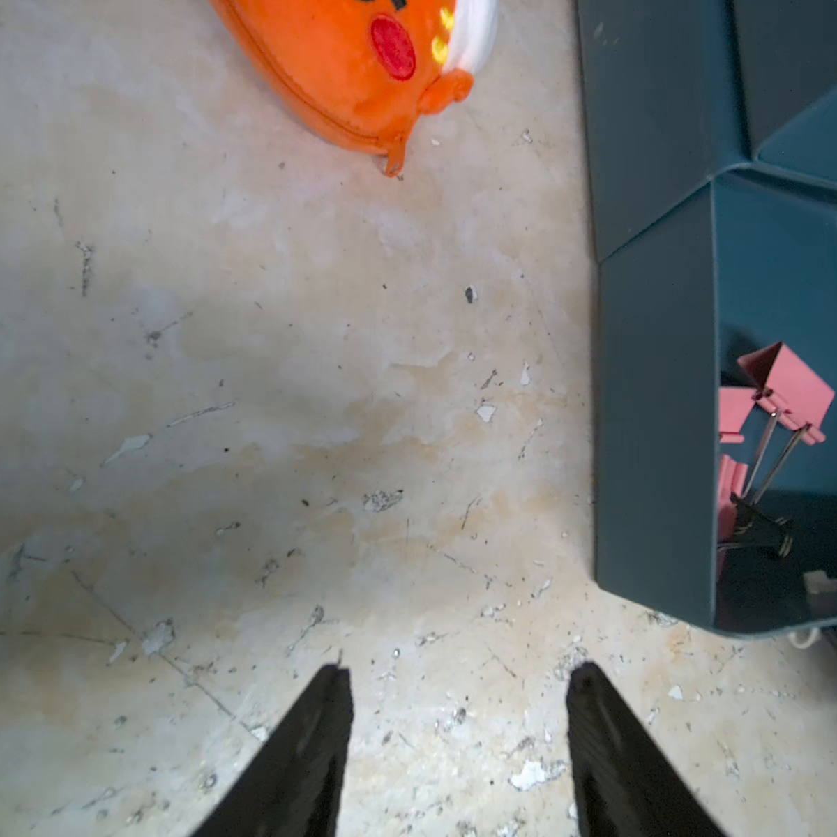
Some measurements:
the pink clip located at (792, 390) width, estimated: 28 millimetres.
max dimension of the pink clip located at (792, 390): 48 millimetres.
